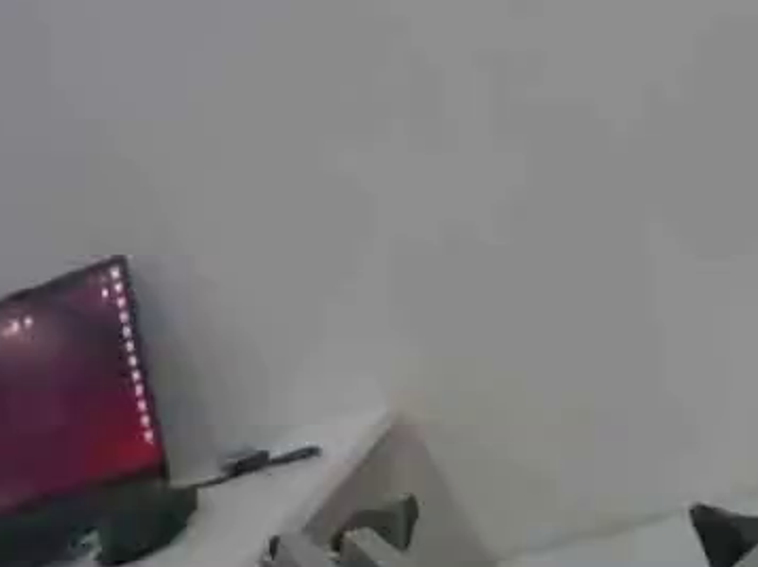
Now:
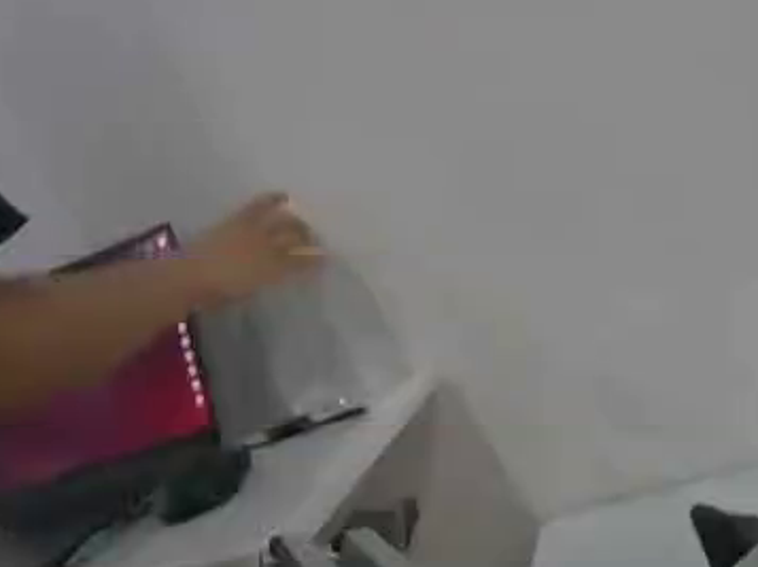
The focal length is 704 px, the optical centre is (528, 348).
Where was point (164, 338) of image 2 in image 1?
[115, 370]
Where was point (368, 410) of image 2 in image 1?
[322, 450]
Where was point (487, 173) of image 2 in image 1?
[448, 212]
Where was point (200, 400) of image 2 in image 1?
[149, 435]
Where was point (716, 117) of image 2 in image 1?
[674, 165]
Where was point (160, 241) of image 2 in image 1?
[113, 272]
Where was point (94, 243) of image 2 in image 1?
[45, 270]
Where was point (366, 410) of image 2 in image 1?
[320, 450]
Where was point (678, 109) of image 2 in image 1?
[637, 156]
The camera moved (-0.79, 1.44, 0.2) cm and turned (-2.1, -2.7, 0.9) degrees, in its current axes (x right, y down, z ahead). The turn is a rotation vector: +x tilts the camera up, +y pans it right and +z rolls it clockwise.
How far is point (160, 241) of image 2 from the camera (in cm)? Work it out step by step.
Same point in image 1: (113, 272)
Lens distortion: small
With the camera's turn undone = (113, 272) rotated by (2.1, 2.7, -0.9) degrees = (154, 254)
Parallax in y = 254 − 241 = 13 px
Pixels from centre = 254 − 348 = -94 px
Depth = (focal length × move down − pixels from centre × move ahead) / parallax = (704 × 1.44 − (-94) × 0.2) / 13 = (1013.76 − (-18.8)) / 13 = 1032.56 / 13 = 79.4 cm
